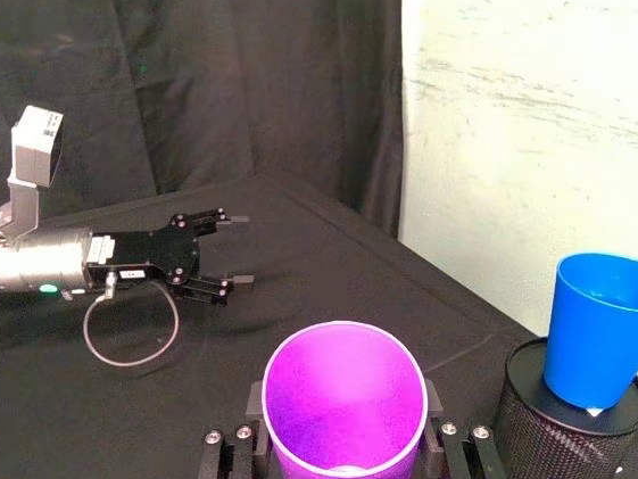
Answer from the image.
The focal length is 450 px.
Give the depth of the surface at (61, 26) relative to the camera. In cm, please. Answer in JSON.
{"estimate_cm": 65.4}
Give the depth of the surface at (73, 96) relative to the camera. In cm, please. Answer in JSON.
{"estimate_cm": 69.5}
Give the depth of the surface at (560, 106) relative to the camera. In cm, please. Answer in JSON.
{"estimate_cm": 67.0}
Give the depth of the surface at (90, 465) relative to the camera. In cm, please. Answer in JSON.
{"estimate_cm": 34.7}
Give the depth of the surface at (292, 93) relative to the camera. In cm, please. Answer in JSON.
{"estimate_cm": 86.3}
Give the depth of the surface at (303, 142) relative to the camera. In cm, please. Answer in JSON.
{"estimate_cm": 91.6}
